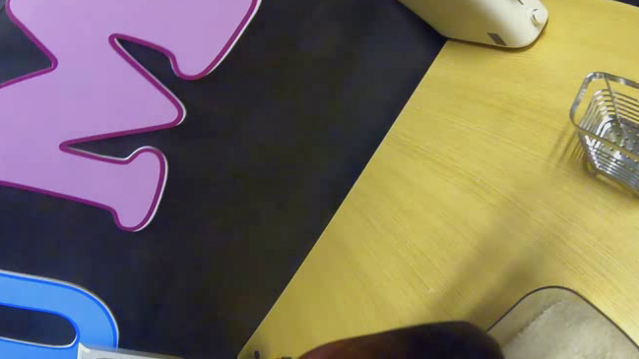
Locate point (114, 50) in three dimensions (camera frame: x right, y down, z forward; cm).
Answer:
(-20.5, -16.4, 25.4)

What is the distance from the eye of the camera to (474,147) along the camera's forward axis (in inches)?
16.77

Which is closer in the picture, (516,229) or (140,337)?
(516,229)

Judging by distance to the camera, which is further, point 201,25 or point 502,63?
point 502,63

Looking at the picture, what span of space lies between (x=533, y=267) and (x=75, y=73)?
1.805 ft

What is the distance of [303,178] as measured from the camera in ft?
1.675

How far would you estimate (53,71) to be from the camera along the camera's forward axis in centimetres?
22.1

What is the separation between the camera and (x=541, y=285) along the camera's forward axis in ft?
0.894

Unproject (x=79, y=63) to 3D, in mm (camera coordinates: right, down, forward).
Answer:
(-239, -151, 236)

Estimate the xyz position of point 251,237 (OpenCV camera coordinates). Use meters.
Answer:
(-0.110, 0.105, 0.496)

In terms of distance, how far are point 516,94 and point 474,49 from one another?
0.151 m

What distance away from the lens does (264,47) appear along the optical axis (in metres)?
0.367

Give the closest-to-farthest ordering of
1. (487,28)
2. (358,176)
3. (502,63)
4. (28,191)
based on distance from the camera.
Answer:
(28,191), (487,28), (502,63), (358,176)

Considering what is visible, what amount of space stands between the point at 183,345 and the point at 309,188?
41.5cm

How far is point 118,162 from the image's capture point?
307mm

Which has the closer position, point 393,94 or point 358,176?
point 393,94

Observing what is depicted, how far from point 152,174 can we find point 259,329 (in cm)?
53.5

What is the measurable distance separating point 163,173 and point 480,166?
416 mm

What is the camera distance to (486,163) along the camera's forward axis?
39.9 centimetres

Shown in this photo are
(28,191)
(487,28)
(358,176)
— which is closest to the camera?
(28,191)

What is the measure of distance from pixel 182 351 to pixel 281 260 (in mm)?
290

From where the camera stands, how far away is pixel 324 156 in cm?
51.6

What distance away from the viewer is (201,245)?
43.6 cm
